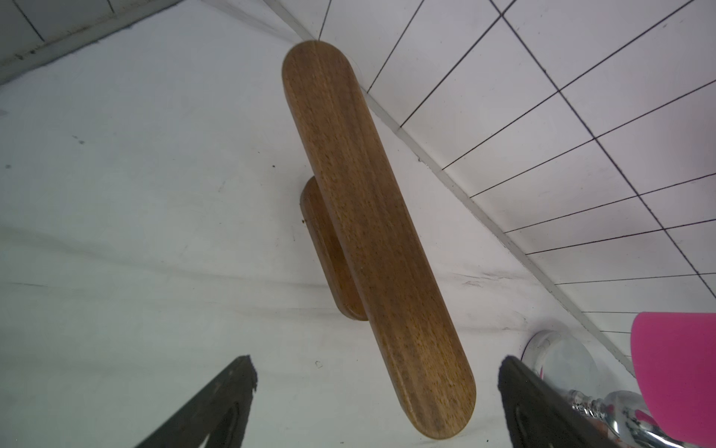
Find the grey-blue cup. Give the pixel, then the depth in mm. No grey-blue cup in this image
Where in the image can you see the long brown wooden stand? <360, 194>
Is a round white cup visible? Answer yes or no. No
